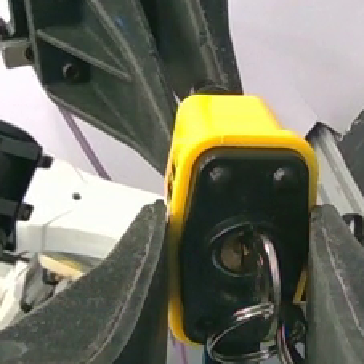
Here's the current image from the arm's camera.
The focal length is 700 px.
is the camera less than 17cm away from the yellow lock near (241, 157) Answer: Yep.
